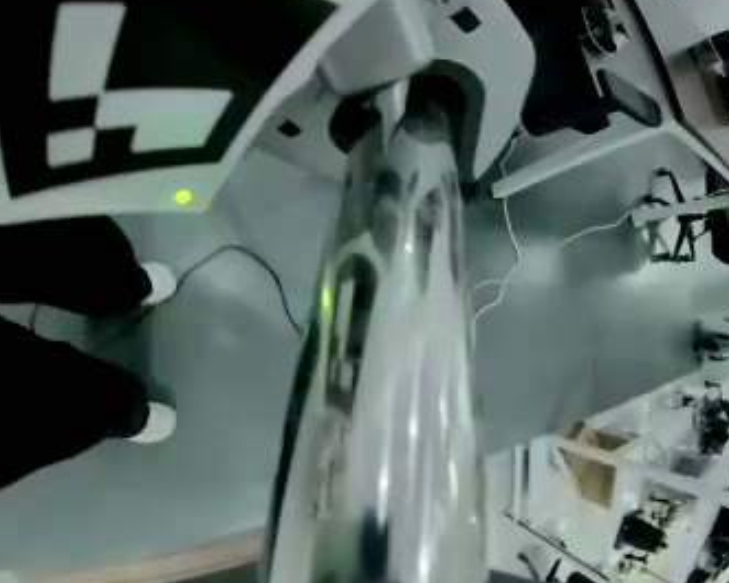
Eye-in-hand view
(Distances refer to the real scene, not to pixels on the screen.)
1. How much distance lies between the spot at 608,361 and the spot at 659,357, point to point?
0.66 m
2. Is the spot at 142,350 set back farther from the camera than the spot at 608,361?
Nope
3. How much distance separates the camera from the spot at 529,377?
1.30 m
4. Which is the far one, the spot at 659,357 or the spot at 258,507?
The spot at 659,357
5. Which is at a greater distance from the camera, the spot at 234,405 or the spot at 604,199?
The spot at 604,199
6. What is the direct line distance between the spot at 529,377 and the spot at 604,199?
1.14 m
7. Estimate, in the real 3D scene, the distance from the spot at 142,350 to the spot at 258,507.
0.62 m
